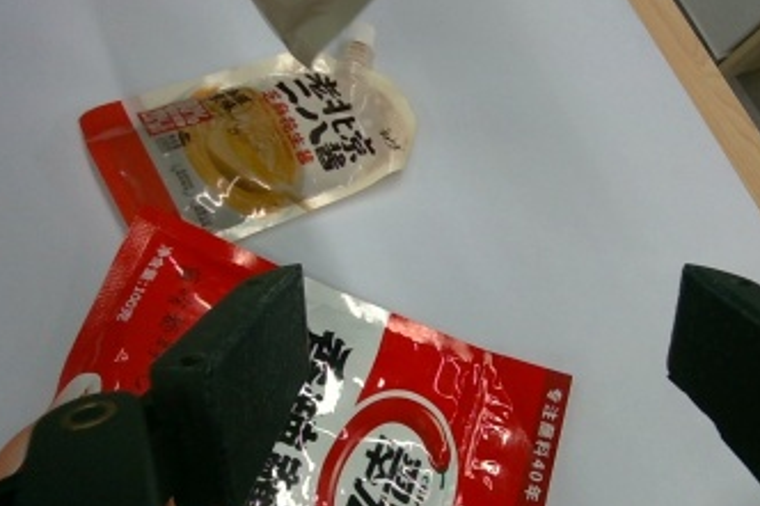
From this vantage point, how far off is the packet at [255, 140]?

The packet at [255, 140] sits 0.25 m from the camera.

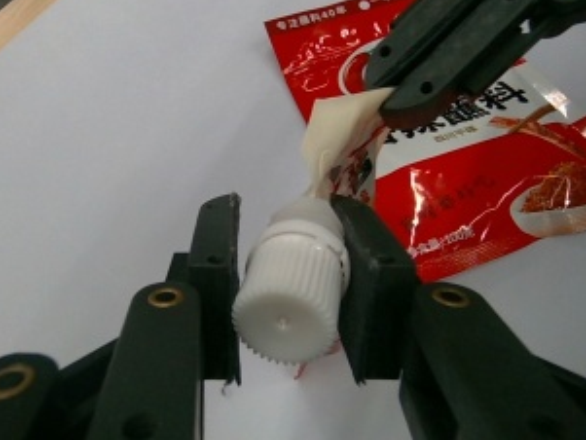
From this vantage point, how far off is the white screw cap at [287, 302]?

The white screw cap at [287, 302] sits 0.08 m from the camera.

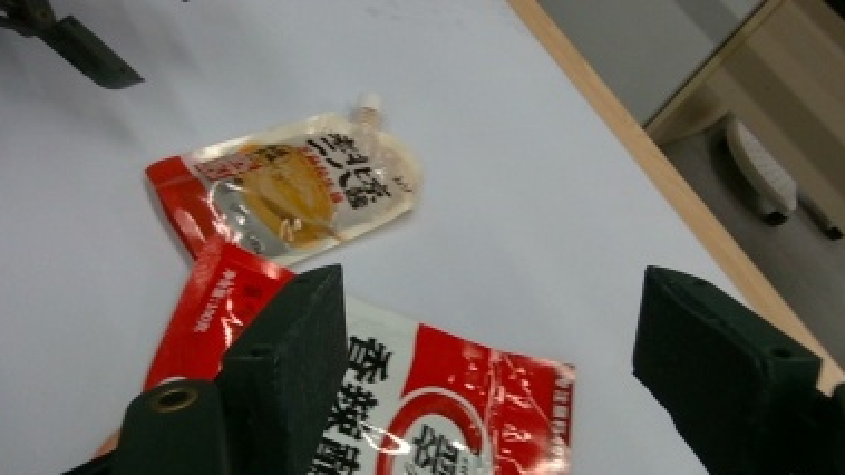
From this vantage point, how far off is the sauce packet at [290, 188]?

The sauce packet at [290, 188] sits 0.29 m from the camera.

